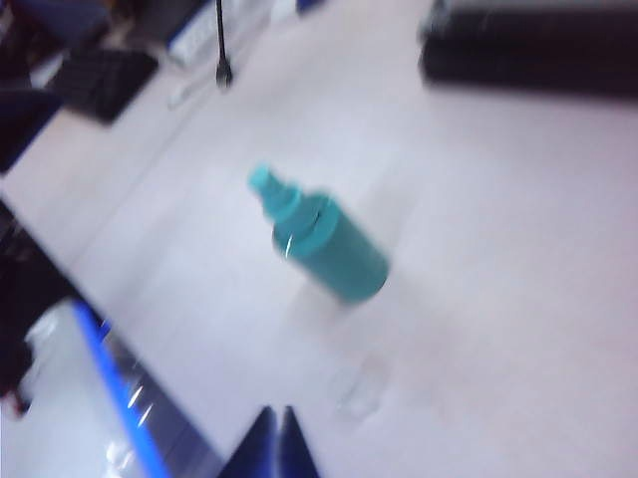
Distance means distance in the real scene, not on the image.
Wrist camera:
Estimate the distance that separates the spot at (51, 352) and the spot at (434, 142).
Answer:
Estimated: 42.1 cm.
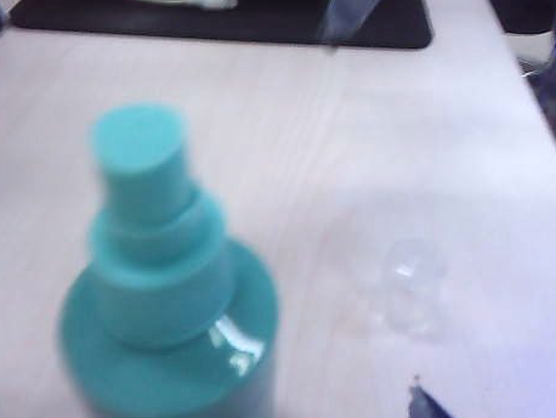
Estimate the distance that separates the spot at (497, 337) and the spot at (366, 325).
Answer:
Estimated: 4.3 cm.
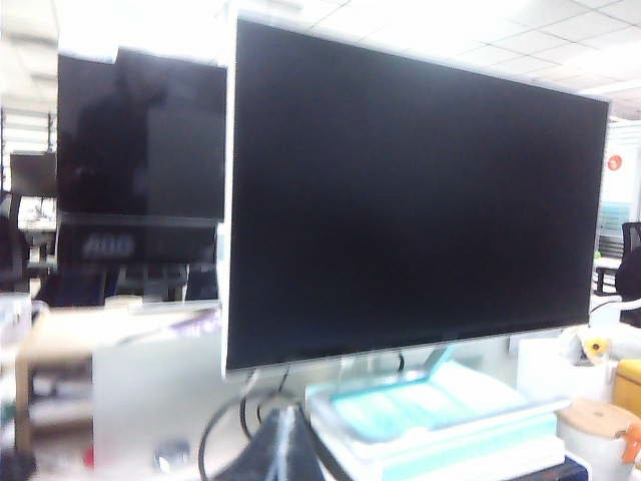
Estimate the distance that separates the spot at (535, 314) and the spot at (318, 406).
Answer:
Estimated: 31.9 cm.
